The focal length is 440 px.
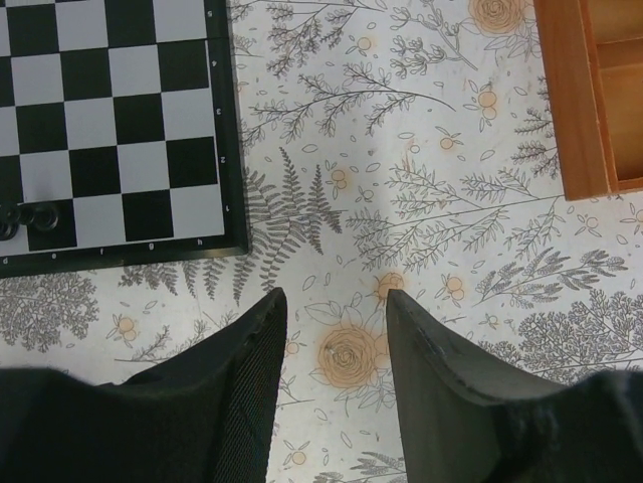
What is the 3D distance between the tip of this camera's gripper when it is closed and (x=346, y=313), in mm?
154

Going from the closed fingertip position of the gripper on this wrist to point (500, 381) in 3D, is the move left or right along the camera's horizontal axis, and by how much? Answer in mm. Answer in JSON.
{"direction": "right", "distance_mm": 24}

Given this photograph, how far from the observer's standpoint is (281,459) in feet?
0.980

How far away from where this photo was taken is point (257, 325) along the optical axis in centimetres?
10.7

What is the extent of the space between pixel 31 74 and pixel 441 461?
0.336 meters

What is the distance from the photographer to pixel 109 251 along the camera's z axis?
0.287 m

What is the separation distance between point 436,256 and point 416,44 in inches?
5.82

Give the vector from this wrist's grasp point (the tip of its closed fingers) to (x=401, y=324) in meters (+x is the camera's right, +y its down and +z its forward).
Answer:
(0.015, 0.002, -0.037)

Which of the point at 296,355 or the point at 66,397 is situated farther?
the point at 296,355

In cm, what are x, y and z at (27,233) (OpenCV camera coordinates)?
(-19.0, -0.5, 28.8)

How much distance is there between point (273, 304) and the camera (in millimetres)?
125

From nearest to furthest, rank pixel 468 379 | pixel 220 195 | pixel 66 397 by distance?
1. pixel 66 397
2. pixel 468 379
3. pixel 220 195

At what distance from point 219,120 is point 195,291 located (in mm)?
116

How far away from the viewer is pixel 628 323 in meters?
0.293

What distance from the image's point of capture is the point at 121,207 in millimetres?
287

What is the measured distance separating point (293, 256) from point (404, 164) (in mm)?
99

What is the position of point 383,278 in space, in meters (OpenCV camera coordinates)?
(0.043, 0.025, 0.299)

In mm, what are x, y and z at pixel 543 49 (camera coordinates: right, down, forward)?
(154, -133, 295)

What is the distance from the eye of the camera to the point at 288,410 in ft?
0.982

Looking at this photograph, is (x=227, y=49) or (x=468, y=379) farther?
(x=227, y=49)

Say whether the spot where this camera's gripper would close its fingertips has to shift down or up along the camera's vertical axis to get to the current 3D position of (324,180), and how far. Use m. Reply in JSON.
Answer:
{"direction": "up", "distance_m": 0.062}

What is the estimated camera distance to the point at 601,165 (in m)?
0.250

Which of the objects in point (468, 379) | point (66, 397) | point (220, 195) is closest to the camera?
point (66, 397)

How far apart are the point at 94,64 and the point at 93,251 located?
121mm

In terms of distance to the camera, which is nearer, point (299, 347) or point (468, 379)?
point (468, 379)

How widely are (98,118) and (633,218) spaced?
37.0 centimetres

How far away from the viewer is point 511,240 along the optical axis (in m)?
0.297
